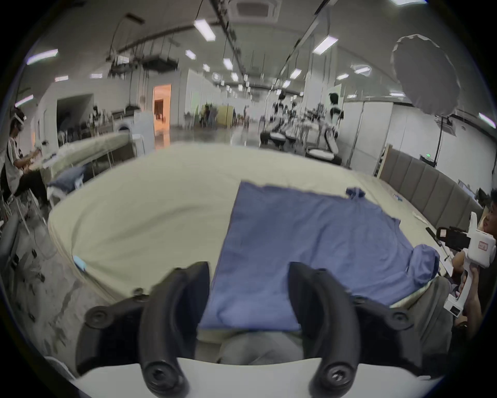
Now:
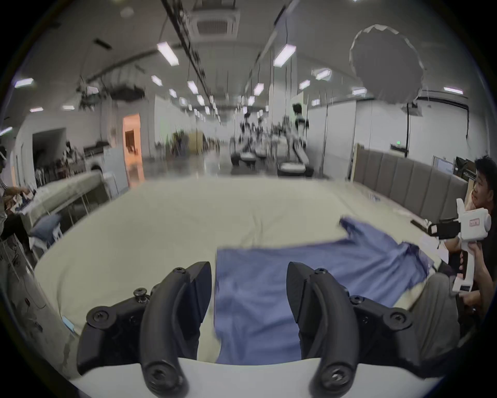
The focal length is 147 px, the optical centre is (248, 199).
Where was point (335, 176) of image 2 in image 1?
[362, 171]
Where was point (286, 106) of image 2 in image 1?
[322, 94]
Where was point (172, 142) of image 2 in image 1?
[201, 113]
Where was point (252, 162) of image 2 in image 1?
[281, 143]
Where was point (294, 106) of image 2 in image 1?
[331, 95]
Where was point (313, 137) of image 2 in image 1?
[346, 129]
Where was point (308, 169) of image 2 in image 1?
[337, 158]
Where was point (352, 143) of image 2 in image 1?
[383, 144]
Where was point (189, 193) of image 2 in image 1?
[224, 157]
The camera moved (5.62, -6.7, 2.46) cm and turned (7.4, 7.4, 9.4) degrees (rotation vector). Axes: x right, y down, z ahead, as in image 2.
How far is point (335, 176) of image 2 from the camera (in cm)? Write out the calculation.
In image 1: (362, 171)
Lens distortion: too large to triangulate
Depth ≈ 297.1 cm
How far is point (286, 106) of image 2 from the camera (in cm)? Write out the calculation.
In image 1: (322, 94)
Lens distortion: too large to triangulate
Depth ≈ 532.8 cm
